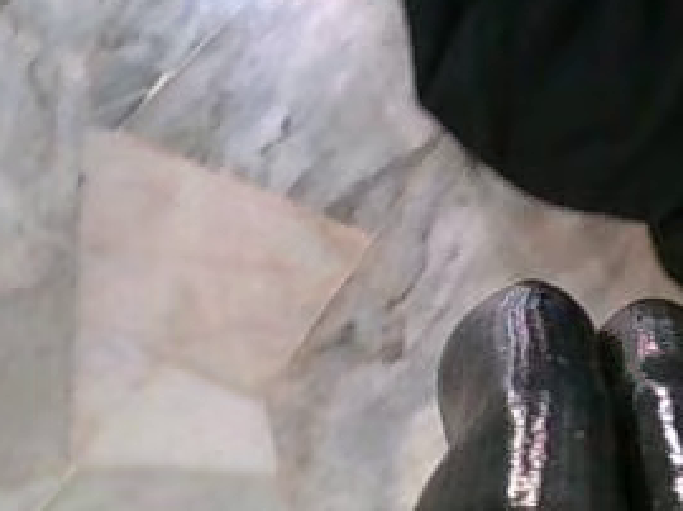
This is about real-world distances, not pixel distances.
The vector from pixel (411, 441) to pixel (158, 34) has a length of 0.592 m.
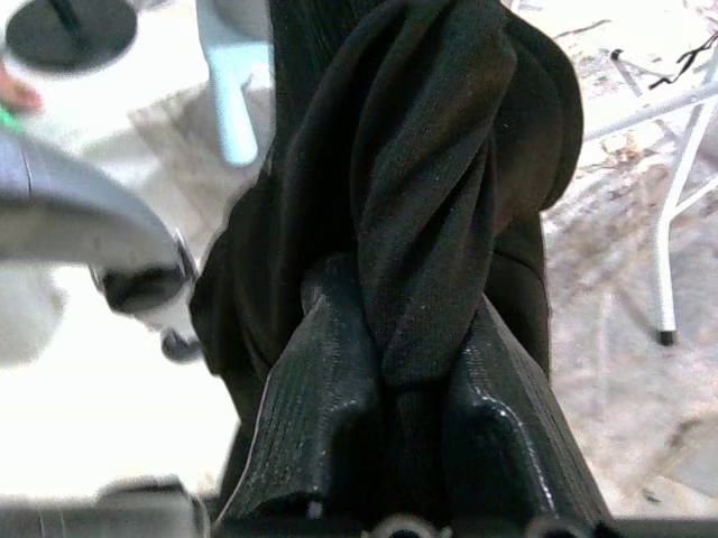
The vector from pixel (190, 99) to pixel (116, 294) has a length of 0.756 m.
